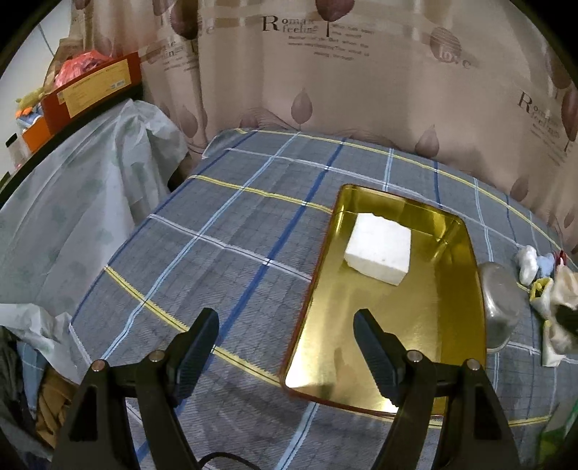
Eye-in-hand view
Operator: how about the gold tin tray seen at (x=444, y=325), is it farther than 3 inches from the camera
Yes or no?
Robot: yes
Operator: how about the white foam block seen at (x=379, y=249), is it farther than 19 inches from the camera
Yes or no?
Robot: no
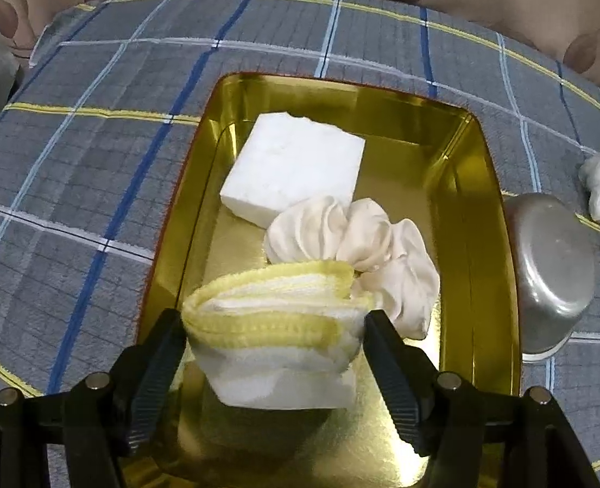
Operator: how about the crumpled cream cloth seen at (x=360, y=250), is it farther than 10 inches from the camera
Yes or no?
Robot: no
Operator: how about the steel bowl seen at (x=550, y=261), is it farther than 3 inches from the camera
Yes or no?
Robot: yes
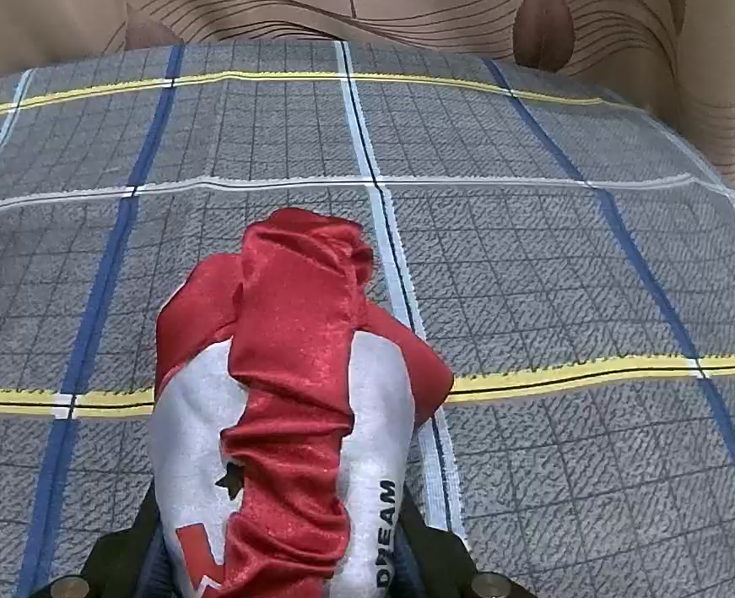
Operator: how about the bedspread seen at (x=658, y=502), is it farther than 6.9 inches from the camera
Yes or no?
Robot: no
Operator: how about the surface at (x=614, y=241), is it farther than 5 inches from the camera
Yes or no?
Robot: yes
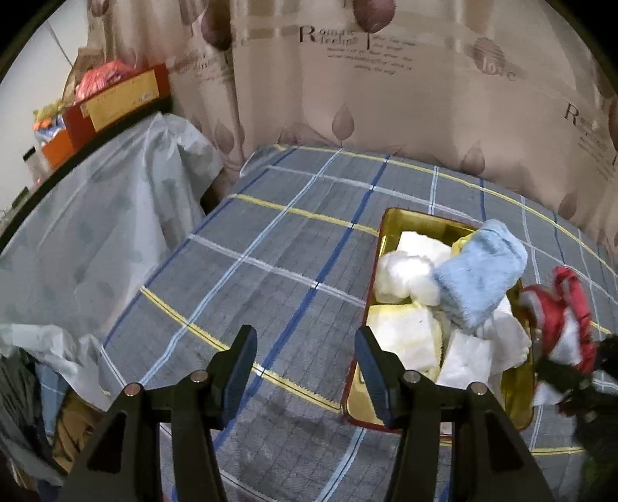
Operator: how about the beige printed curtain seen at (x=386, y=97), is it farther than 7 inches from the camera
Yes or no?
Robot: yes
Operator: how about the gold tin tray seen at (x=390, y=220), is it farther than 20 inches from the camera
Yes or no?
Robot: no
